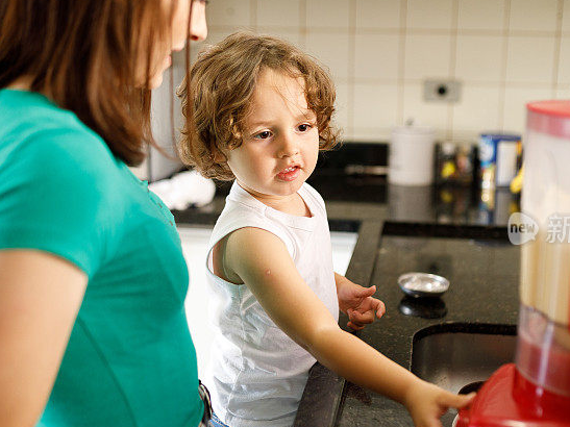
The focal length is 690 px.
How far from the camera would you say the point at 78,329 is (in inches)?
22.7

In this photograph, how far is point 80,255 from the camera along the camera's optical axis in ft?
1.57

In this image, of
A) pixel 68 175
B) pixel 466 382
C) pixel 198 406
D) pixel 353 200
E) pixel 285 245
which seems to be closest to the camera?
pixel 68 175

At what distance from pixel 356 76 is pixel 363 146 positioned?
0.79 feet

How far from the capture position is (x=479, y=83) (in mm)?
2301

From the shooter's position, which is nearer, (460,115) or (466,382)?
(466,382)

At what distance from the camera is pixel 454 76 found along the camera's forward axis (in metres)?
2.31

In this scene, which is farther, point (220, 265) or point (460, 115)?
point (460, 115)

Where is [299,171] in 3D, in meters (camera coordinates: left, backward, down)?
(-0.02, -0.96, -0.06)

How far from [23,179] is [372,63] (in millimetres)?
2006

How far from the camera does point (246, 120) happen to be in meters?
0.93

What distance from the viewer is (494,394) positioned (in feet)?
1.97

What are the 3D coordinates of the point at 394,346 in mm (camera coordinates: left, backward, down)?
(-158, -989, 192)

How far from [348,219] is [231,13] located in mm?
932

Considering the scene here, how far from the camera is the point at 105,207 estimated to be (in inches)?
20.2

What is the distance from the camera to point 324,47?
237 cm

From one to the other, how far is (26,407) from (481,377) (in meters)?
0.87

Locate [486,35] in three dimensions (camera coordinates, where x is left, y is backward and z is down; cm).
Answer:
(-66, -225, -58)

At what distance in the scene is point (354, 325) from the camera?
3.42 feet

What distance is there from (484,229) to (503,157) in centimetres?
46

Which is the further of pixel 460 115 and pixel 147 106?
pixel 460 115

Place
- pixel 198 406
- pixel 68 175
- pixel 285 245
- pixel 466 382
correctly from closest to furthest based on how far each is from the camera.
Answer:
pixel 68 175 → pixel 198 406 → pixel 285 245 → pixel 466 382

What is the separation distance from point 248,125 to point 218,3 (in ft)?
5.22
